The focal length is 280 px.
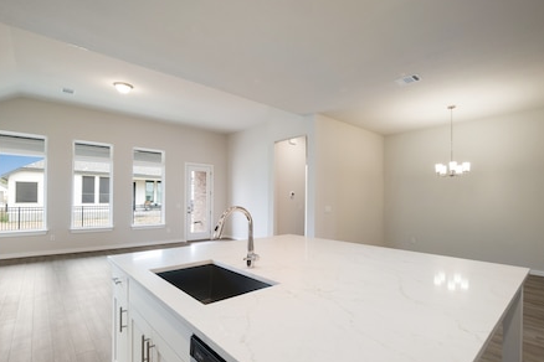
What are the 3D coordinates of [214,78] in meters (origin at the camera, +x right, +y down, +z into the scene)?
(-0.70, -1.24, 3.68)

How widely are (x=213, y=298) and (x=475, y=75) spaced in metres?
3.79

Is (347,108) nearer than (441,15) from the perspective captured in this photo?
No

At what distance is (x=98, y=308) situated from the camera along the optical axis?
309cm

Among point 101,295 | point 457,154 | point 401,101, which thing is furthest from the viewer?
point 457,154

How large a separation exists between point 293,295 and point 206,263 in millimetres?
817

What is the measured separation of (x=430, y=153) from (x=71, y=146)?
24.2 feet

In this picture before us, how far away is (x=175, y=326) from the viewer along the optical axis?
40.4 inches

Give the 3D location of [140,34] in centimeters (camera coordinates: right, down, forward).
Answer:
(-118, -131, 277)

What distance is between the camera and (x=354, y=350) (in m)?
0.69

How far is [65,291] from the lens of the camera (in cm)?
361

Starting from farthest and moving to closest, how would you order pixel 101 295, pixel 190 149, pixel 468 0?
1. pixel 190 149
2. pixel 101 295
3. pixel 468 0

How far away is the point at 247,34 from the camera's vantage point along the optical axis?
8.98 feet

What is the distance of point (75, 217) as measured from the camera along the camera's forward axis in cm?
608

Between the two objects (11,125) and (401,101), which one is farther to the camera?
(11,125)

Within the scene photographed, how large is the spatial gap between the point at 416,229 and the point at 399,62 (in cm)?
385

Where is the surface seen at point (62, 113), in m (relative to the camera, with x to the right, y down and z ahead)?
(-4.22, -1.32, 6.10)

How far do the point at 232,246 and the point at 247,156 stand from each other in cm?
534

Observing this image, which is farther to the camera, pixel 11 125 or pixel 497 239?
pixel 11 125

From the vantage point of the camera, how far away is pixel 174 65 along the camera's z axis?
3347mm

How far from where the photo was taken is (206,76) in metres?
3.61

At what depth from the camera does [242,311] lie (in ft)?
3.11

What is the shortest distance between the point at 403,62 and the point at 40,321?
460cm
